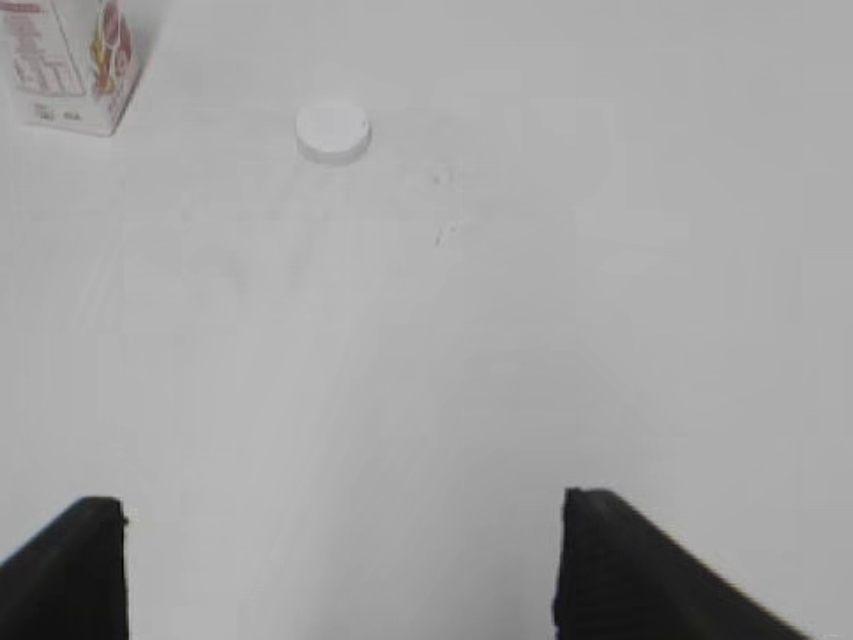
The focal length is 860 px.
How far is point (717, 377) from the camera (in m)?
0.395
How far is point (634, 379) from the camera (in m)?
0.394
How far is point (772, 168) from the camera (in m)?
0.462
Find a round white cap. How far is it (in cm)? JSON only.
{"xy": [332, 126], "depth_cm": 47.0}
